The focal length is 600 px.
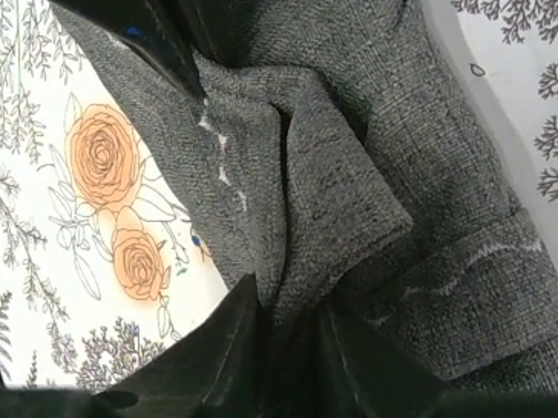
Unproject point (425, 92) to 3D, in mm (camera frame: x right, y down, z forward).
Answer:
(35, -27, 141)

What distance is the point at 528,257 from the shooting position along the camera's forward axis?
0.443ft

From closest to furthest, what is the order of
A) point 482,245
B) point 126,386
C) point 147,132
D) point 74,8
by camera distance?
point 126,386, point 74,8, point 482,245, point 147,132

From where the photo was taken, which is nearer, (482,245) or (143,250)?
(482,245)

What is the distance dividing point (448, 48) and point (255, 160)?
0.054 metres

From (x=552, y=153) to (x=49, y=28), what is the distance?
0.185m

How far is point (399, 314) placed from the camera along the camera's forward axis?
143 mm

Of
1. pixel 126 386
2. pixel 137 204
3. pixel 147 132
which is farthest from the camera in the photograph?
pixel 137 204

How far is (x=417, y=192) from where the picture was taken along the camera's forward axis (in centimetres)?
14.1

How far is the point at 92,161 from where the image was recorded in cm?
22.6

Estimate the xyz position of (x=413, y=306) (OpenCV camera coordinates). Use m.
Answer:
(0.032, 0.023, 0.141)

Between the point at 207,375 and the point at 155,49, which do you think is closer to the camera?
the point at 207,375

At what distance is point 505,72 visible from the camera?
0.139m

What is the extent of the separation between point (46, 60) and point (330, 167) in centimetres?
15.1

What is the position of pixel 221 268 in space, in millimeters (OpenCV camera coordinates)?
(-17, 17, 176)

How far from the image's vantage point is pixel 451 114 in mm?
140

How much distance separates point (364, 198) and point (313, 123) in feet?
0.079

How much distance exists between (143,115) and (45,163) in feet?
0.263

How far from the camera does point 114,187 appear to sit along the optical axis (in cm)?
22.2

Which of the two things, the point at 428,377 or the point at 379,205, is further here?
the point at 379,205

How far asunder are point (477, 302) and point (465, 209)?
2.2 cm

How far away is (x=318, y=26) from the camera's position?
0.151m

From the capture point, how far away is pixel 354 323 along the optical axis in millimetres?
107
